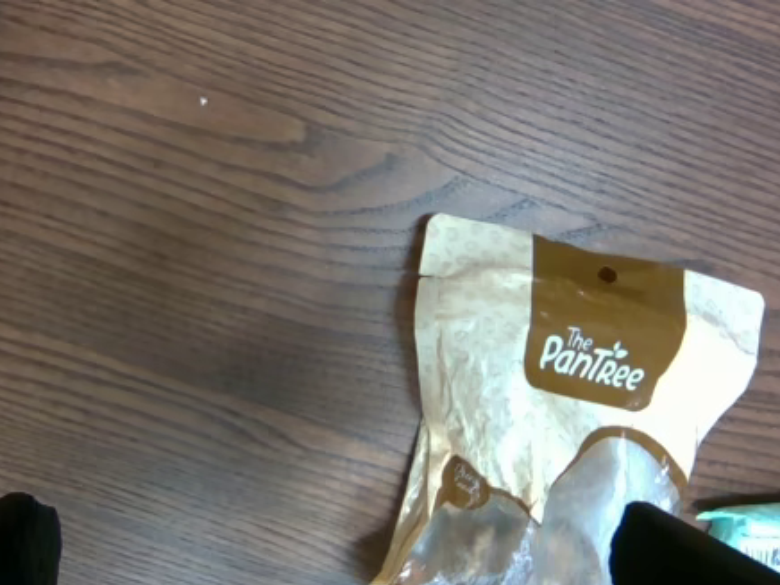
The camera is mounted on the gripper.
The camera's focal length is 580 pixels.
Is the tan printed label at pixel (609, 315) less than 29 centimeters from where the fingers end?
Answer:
Yes.
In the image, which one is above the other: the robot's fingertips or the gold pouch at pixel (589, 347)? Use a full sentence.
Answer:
In the image, the gold pouch at pixel (589, 347) is above the robot's fingertips.
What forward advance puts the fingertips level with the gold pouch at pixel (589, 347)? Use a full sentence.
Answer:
The approach-axis offset between the TCP and the gold pouch at pixel (589, 347) is 0.130 meters.
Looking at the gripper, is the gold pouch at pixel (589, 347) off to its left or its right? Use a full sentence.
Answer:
Compared with the jaws, the gold pouch at pixel (589, 347) is off to the right.
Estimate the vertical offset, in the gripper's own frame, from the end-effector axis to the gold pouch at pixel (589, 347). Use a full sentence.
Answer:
In the tool frame, the vertical correction needed to align with the gold pouch at pixel (589, 347) is 0.037 meters down.
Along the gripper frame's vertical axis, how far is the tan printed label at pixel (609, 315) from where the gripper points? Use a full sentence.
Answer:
For the arm to point straight at the tan printed label at pixel (609, 315), its up/down shift in the gripper frame is 0.025 meters down.
